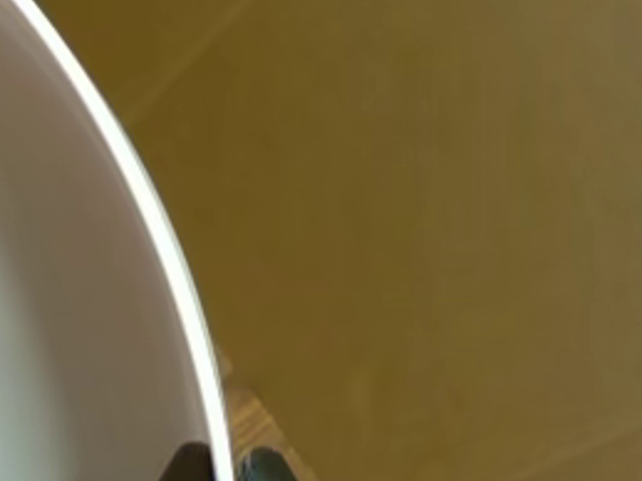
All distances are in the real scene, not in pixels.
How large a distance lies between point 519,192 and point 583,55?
9.1cm

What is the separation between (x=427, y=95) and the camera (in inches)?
21.02

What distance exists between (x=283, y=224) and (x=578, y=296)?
8.15 inches

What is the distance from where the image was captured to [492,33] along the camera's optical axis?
50.9 cm

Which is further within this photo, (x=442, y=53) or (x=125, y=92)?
(x=125, y=92)

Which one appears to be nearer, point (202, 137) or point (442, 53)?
point (442, 53)

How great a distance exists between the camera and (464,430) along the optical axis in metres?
0.585

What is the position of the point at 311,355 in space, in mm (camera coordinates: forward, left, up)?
(620, 10, -87)

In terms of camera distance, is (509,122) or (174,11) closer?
(509,122)

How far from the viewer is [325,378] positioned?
62.0 cm

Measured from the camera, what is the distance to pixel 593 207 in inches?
20.16

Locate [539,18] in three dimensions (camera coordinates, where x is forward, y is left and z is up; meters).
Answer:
(0.496, -0.130, 0.134)

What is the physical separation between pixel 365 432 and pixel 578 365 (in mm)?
165

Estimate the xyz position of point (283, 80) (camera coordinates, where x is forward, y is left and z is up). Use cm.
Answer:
(57.0, 2.8, 11.4)

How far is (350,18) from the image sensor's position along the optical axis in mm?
540

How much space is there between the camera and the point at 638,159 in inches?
19.53

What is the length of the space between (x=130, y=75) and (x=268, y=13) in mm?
132

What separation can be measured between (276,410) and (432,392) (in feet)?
0.428

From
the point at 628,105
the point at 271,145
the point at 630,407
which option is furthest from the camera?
the point at 271,145

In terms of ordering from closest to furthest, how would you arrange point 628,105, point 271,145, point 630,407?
point 628,105, point 630,407, point 271,145

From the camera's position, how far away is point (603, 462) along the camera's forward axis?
552 millimetres

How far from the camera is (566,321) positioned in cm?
53.7

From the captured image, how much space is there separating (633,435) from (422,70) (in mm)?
267
